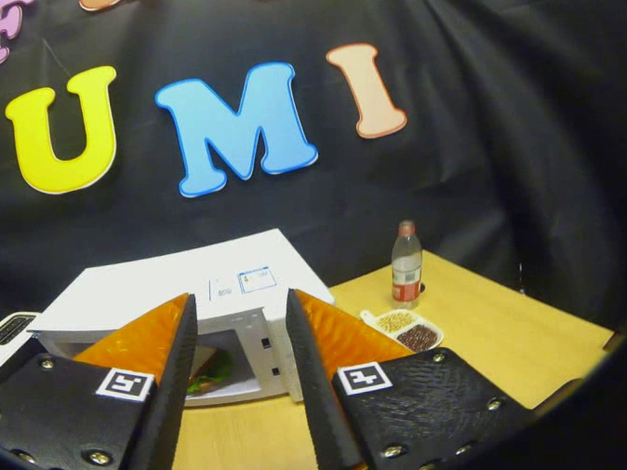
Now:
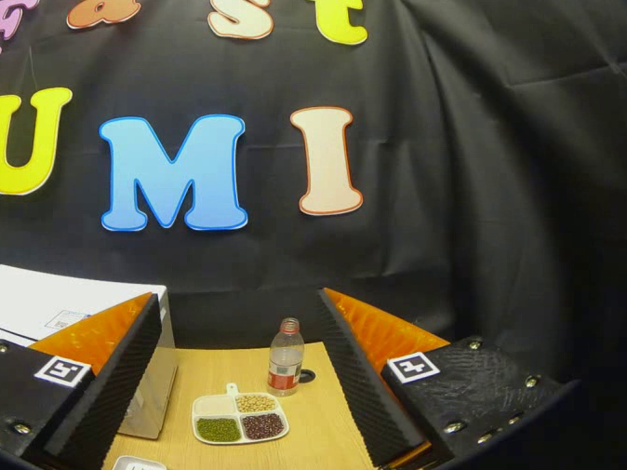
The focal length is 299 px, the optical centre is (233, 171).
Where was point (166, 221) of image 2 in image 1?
[245, 173]
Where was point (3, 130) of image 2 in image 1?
[42, 127]
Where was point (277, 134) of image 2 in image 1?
[320, 74]
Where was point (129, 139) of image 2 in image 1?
[189, 101]
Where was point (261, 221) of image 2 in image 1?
[329, 154]
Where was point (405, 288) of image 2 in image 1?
[457, 194]
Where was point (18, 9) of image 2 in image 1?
[15, 7]
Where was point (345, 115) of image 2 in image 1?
[371, 49]
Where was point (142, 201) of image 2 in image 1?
[217, 158]
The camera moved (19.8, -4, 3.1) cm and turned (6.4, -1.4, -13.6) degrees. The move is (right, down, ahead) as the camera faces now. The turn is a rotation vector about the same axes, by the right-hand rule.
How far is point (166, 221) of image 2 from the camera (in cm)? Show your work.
Same point in image 1: (245, 173)
Lens distortion: too large to triangulate
Depth ≈ 67.4 cm
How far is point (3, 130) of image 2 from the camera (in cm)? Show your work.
Same point in image 1: (42, 127)
Lens distortion: too large to triangulate
Depth ≈ 62.8 cm
